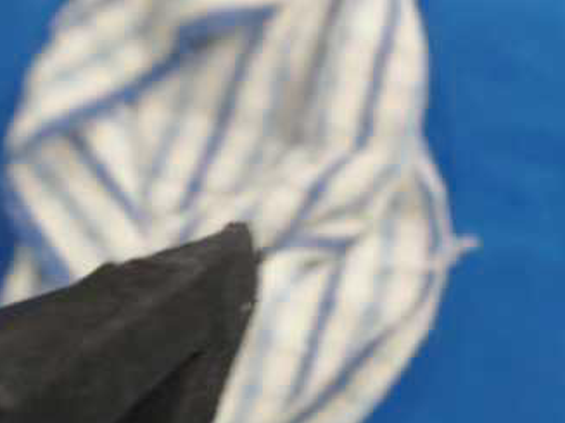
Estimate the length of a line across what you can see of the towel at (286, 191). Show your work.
True span ≈ 13.0 cm
Endpoints: (4, 191), (446, 191)
Span in pixels = 446 - 4 = 442 px
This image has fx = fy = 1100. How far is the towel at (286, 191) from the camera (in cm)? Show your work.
Distance from the camera = focal length × true span / span in pixels = 1100 × 13.0 / 442 = 32.4 cm
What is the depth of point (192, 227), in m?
0.324
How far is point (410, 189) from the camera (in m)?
0.333
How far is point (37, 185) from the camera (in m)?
0.319
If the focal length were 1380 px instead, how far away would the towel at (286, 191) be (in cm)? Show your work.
Distance from the camera = focal length × true span / span in pixels = 1380 × 13.0 / 442 = 40.6 cm
